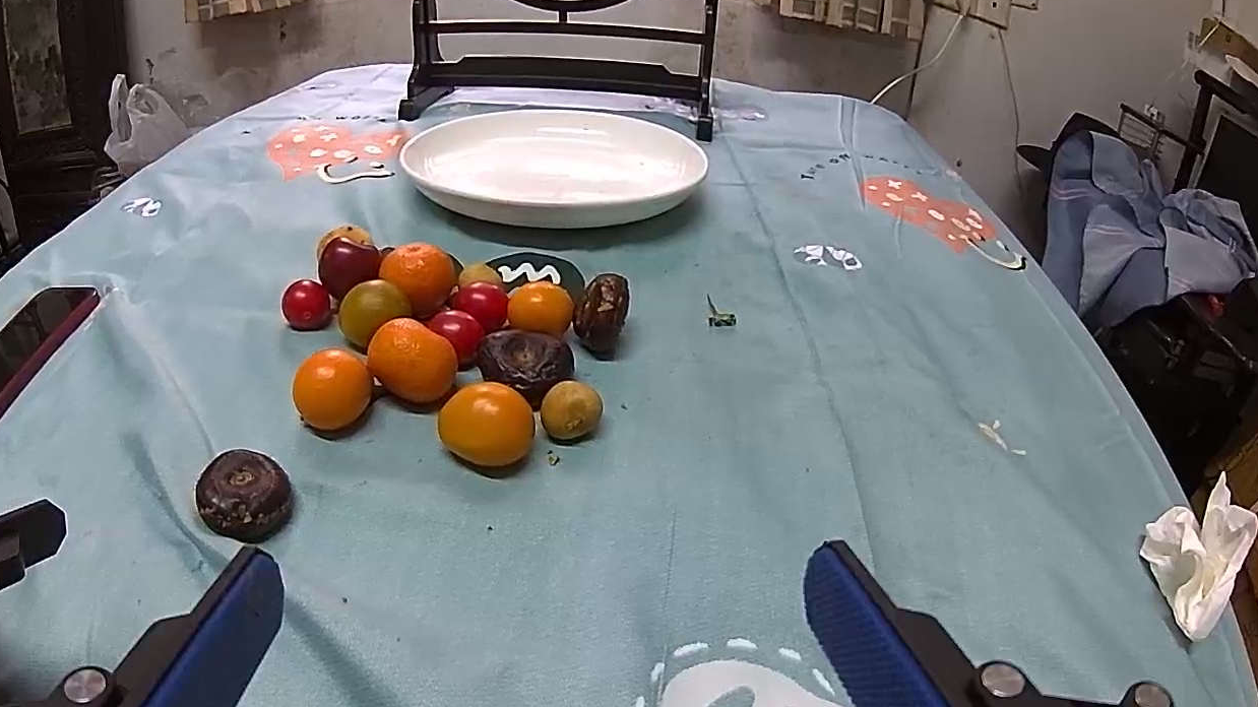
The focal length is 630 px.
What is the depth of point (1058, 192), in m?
0.86
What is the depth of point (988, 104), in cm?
105.4
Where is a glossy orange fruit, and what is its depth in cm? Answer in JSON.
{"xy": [412, 362], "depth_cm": 28.6}
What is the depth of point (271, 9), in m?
1.25
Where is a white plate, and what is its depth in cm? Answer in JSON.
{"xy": [530, 165], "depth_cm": 54.3}
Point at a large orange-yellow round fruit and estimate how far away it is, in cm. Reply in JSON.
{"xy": [485, 421], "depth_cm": 26.0}
